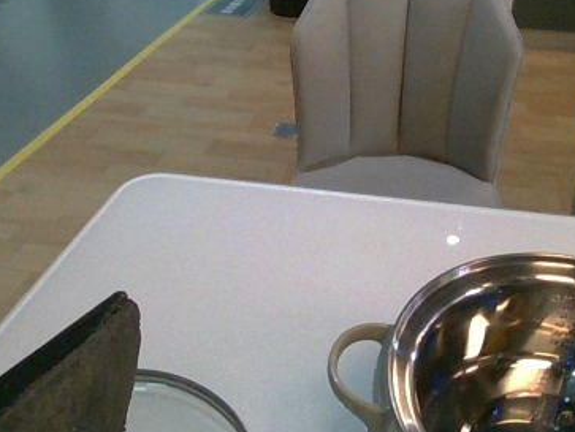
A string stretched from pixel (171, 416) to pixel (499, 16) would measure 104 cm.
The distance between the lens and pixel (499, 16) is 123 cm.
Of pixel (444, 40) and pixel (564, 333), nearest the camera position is pixel (564, 333).
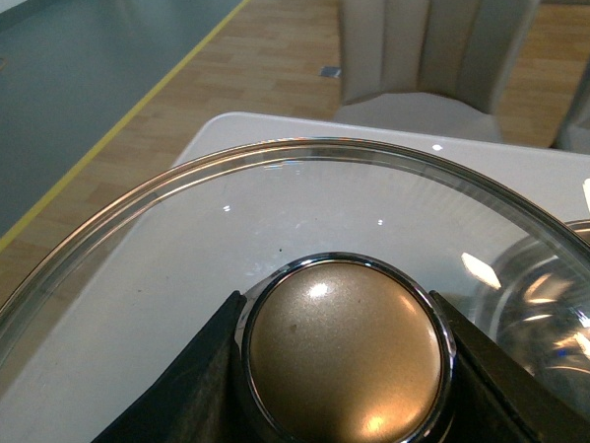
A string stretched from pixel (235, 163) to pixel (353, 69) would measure 106 cm.
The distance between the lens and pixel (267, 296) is 8 cm.
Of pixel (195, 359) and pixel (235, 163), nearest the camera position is pixel (195, 359).
